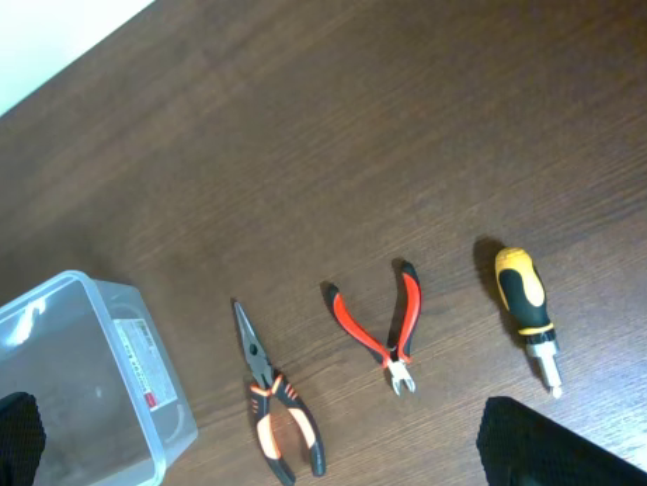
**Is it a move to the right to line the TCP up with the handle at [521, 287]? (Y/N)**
Y

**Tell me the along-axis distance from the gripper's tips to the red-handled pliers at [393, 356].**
The red-handled pliers at [393, 356] are 24.3 cm ahead.

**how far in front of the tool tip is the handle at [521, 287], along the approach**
I'd say 23.2 cm.

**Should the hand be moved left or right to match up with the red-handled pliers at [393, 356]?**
That's right.

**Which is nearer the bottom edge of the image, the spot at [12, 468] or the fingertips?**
The spot at [12, 468] is closer to the bottom edge than the fingertips.

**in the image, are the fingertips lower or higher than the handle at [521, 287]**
In the image, the fingertips appear lower than the handle at [521, 287].

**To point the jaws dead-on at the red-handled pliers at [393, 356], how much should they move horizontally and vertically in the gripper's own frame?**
Shift 11.2 cm right and 17.0 cm down.

